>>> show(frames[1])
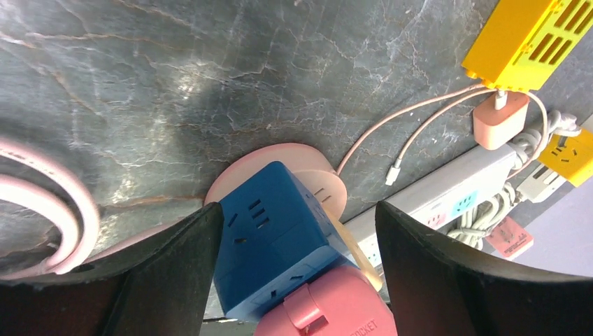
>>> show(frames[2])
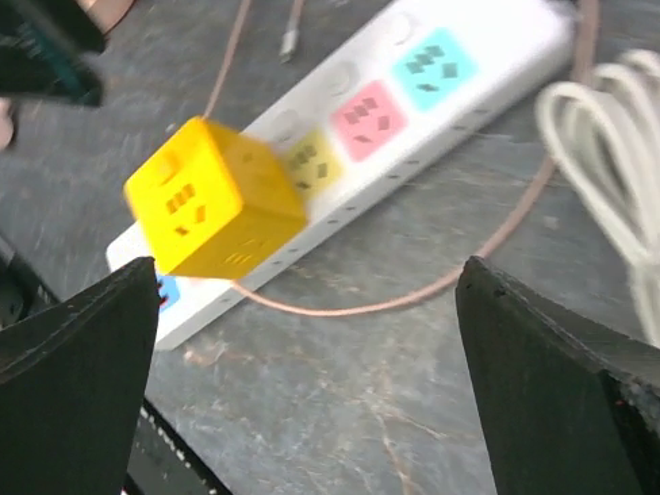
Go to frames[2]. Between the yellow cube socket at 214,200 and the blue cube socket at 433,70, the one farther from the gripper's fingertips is the blue cube socket.
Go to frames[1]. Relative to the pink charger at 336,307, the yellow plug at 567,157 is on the right in the image.
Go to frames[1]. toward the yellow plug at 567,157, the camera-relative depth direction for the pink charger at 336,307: farther
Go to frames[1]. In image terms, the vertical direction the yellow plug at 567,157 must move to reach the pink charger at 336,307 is down.
